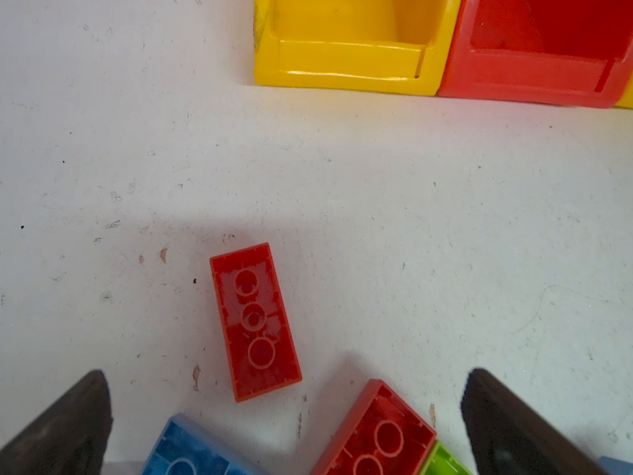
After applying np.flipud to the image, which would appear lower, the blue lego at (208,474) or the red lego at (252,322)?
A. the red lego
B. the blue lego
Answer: A
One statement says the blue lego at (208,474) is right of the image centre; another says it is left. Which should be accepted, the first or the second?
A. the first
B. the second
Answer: B
